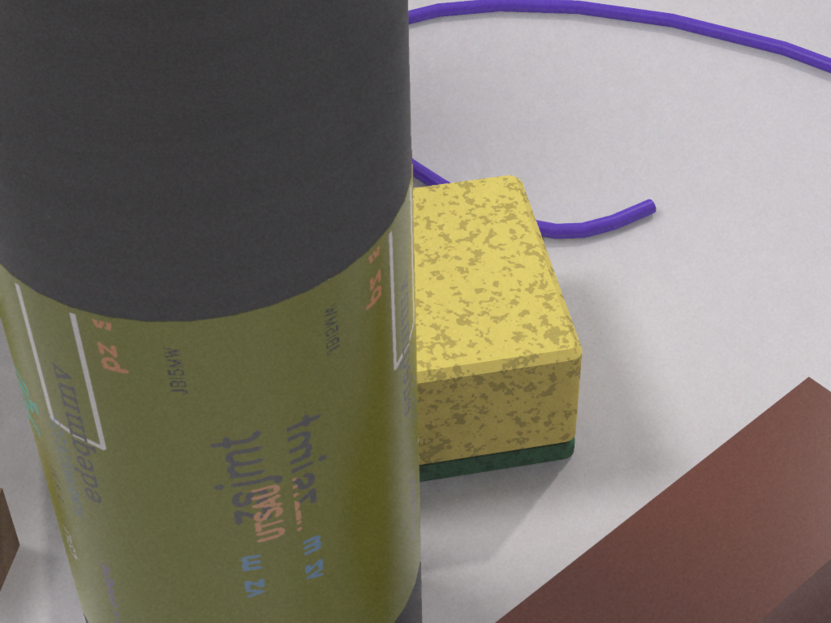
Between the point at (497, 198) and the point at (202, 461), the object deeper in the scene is the point at (497, 198).
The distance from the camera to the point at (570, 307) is 18.5 in.
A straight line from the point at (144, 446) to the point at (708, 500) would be 5.9 in long.
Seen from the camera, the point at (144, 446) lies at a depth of 11.1 in.
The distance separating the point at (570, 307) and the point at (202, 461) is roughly 8.1 in.
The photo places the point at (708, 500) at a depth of 14.8 in.
